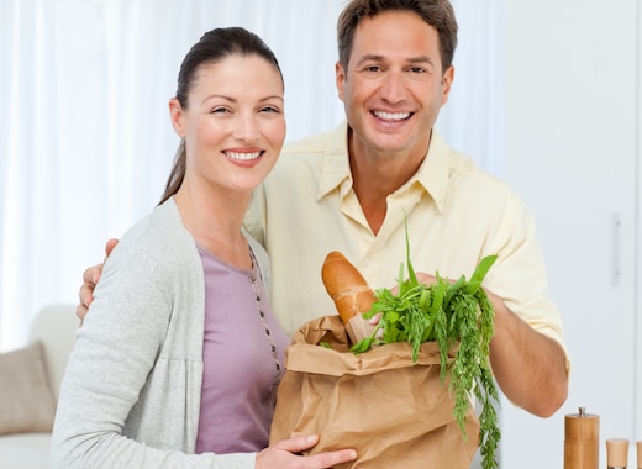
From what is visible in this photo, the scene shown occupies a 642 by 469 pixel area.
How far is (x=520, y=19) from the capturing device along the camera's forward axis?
13.6 feet

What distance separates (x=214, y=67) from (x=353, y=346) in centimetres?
48

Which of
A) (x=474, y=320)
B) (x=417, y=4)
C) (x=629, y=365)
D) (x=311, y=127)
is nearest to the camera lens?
(x=474, y=320)

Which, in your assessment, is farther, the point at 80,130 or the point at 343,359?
the point at 80,130

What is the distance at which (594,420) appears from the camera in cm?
175

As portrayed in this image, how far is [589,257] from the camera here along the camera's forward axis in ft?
13.3

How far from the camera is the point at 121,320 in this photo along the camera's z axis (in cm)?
156

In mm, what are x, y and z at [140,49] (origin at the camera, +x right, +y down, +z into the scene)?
(-844, -862, 5424)

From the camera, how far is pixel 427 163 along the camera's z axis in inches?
85.0

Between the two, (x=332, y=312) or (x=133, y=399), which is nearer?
(x=133, y=399)

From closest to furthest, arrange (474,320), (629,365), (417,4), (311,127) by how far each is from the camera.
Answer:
(474,320), (417,4), (629,365), (311,127)

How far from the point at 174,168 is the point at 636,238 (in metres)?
2.51

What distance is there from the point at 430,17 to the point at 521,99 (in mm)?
2122

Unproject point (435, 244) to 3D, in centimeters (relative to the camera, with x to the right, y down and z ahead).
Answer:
(21, 2, 214)

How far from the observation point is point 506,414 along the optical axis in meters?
4.15

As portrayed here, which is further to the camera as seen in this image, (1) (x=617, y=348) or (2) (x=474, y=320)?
(1) (x=617, y=348)

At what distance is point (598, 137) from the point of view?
4.05 meters

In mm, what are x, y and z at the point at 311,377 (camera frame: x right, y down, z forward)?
(-12, 185, 1508)

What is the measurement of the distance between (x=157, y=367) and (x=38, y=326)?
3448 millimetres

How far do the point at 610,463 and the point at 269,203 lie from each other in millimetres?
824

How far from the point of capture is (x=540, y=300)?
2.10 meters

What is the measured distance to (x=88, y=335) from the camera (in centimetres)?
156

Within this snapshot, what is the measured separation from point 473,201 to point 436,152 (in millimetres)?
117
